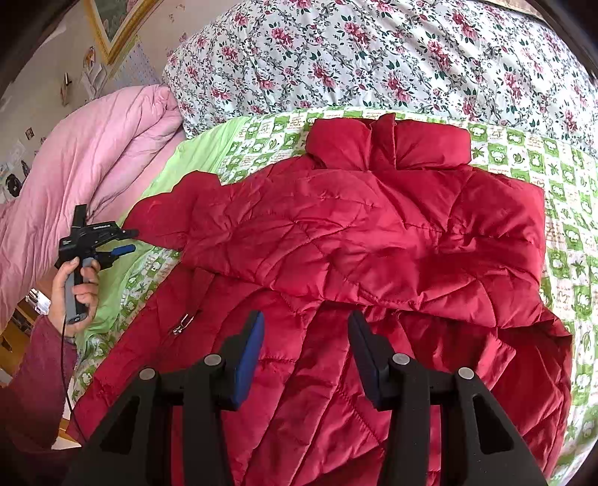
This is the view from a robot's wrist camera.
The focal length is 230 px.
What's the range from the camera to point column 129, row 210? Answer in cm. 54.3 cm
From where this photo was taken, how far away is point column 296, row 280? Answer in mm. 199 mm
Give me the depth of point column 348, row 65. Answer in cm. 31.1 cm
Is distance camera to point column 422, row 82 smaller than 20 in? yes
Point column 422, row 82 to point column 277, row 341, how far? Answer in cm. 45.3 cm
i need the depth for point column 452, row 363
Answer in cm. 13.0 cm
